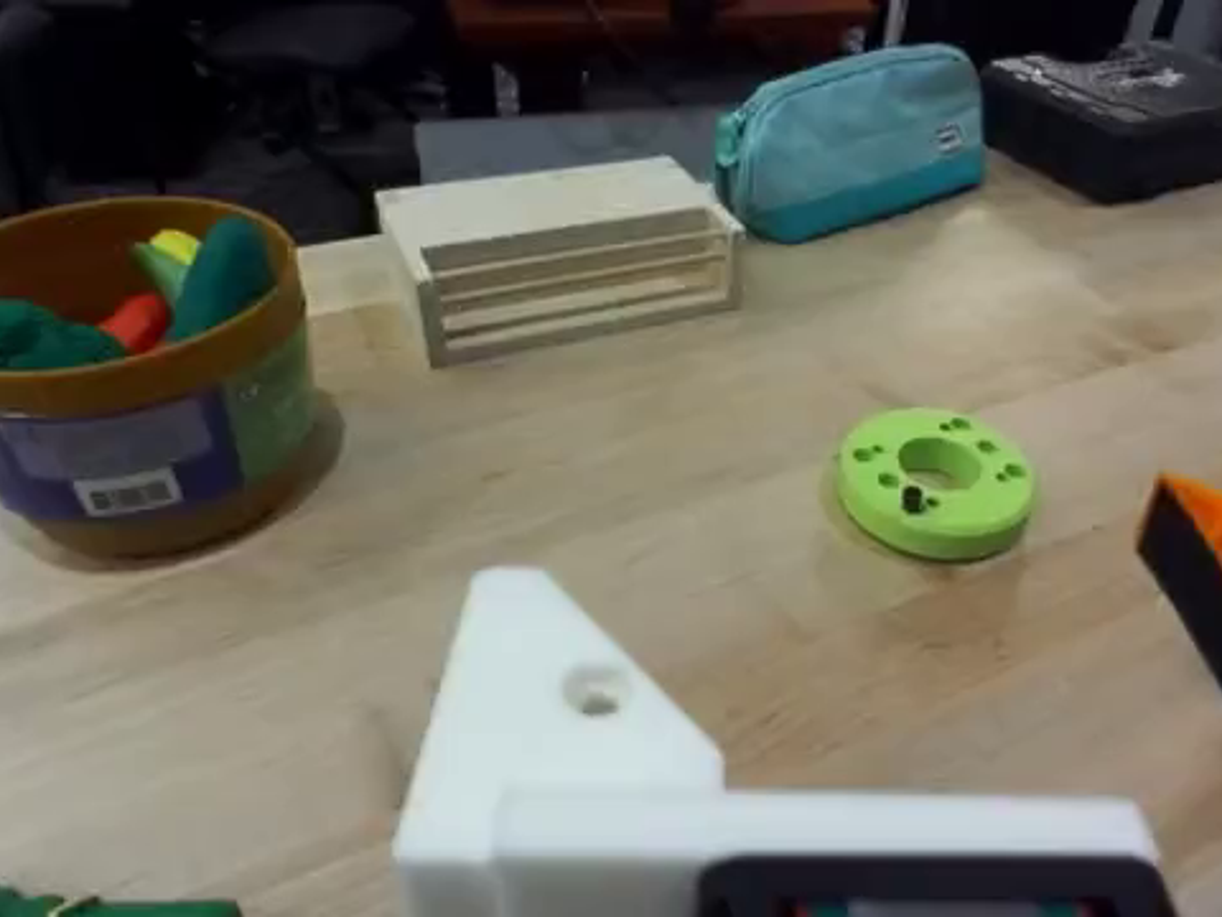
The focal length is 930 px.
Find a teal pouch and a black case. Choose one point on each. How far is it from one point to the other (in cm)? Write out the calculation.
Teal pouch: pixel (854, 141), depth ~ 62.7 cm
Black case: pixel (1146, 123), depth ~ 67.7 cm
Gap in the image plane ~ 22.4 cm
Depth gap = 67.7 - 62.7 = 5.0 cm
Straight-line distance = sqrt(gap in the image plane**2 + depth gap**2) = sqrt(22.4**2 + 5.0**2) = 23.0 cm
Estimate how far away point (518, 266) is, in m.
0.496
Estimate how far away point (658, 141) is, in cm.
150.4
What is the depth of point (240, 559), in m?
0.378
